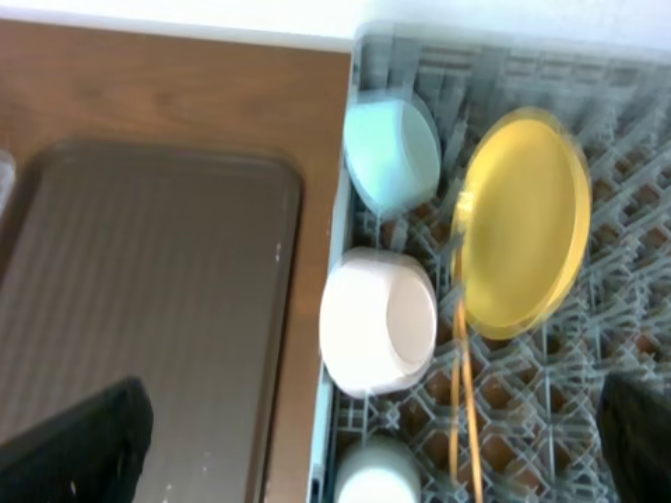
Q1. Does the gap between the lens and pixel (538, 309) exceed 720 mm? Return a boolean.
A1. False

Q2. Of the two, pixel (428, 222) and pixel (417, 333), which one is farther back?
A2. Pixel (428, 222)

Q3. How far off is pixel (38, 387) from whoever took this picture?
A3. 444 mm

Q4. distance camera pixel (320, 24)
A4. 553 mm

